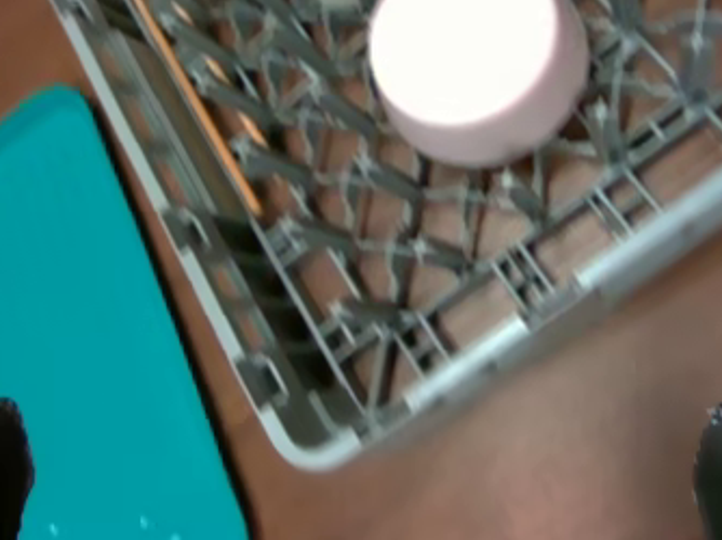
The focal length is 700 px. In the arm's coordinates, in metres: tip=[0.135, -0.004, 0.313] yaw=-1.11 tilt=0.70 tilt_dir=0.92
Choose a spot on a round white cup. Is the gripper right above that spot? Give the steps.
Round white cup: at (474, 46)
Where the gripper would land: (566, 349)
Gap right in the image ≈ -0.029 m
Gap up in the image ≈ 0.150 m
Image right, in the arm's axes = (cos(yaw), sin(yaw)) = (cos(-1.11), sin(-1.11)) = (0.445, -0.896)
Image up, in the arm's axes = (-sin(yaw), cos(yaw)) = (0.896, 0.445)
Move = gap right × image right + gap up × image up = -0.029 × (0.445, -0.896) + 0.150 × (0.896, 0.445) = (0.121, 0.093) m
Goal = tip + move = (0.135, -0.004) + (0.121, 0.093) = (0.256, 0.089) m
Distance to move = √(0.121² + 0.093²) = 0.153 m
Lined up (within 0.02 m)? 0.153 ≥ 0.02, so no
